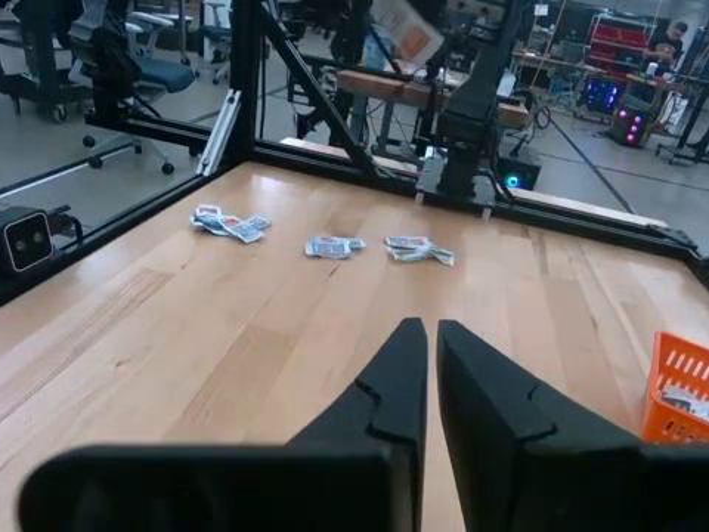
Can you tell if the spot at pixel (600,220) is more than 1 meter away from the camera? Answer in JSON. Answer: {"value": false}
